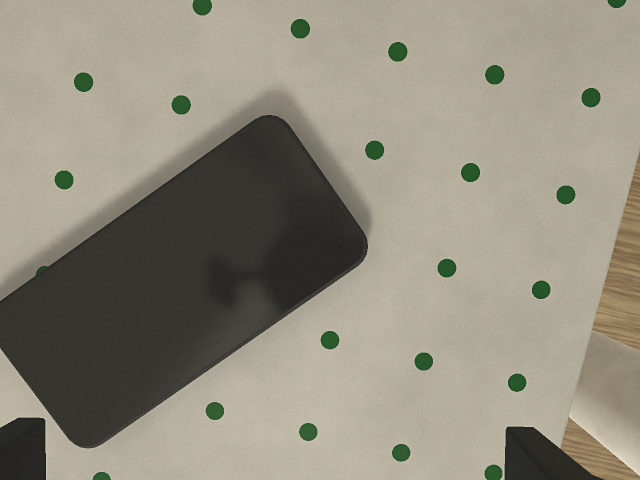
1. Estimate how far the phone sits to the left or right of the gripper tips.
5.2 centimetres left.
2. Which way is the spot at pixel (338, 72) from the gripper, left or right?
Right.
3. Measure the sideways offset of the spot at pixel (491, 370) from the jaws.
8.5 centimetres right.
4. Where's the spot at pixel (499, 12) relative to the claw, left or right?
Right.
